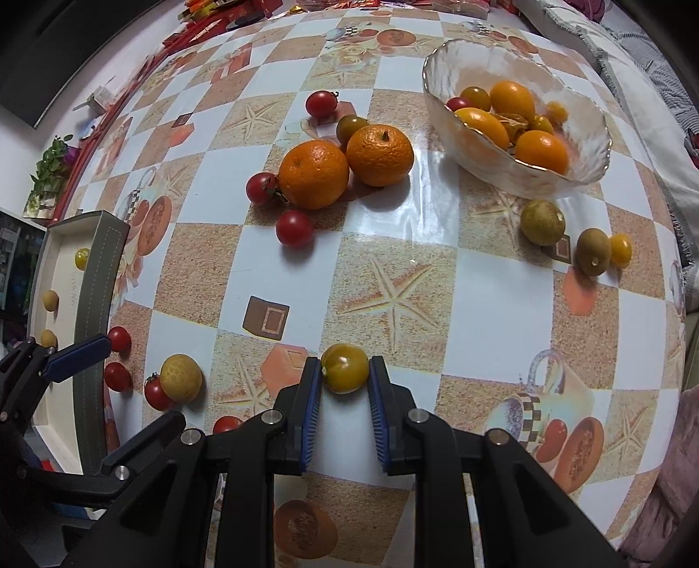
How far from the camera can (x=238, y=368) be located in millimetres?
139

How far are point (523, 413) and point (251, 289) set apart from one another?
0.164 m

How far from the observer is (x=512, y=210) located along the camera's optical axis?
129mm

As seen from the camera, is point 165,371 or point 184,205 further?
point 184,205

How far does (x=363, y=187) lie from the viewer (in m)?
0.146

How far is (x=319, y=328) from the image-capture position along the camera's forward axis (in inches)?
5.32

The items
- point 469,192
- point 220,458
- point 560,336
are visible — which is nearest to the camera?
point 220,458

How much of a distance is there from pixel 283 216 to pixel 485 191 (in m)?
0.117

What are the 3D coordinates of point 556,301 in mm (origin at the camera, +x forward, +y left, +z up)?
(115, -119, -2)

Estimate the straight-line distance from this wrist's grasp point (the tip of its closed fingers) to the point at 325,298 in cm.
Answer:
3.9

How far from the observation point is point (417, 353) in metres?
0.125

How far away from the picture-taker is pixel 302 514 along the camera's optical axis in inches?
4.59

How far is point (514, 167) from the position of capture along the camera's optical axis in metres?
0.090

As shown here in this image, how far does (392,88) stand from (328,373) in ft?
0.677

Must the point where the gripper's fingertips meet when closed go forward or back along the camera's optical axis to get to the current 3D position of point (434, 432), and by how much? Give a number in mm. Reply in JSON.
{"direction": "back", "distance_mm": 60}

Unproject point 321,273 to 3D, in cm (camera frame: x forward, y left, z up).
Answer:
(14.1, 1.1, 1.3)

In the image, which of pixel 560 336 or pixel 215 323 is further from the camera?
pixel 215 323

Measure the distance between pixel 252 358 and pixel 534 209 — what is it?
0.170 metres

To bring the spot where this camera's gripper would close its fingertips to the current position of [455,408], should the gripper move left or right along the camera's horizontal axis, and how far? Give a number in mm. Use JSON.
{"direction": "right", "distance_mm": 54}

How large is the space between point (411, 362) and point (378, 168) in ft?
0.318

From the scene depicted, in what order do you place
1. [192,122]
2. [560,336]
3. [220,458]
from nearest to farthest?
1. [220,458]
2. [560,336]
3. [192,122]

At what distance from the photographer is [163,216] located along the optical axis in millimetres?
172

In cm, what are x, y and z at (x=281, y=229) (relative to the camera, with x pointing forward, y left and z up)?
(13.2, 3.1, 3.5)

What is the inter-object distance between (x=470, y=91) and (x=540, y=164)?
0.236 feet

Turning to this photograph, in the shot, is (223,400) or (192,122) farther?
(192,122)

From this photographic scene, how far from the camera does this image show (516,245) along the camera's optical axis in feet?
0.411

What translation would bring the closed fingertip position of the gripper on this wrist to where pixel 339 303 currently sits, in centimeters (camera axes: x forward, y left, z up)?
(0.7, 0.3, 3.4)
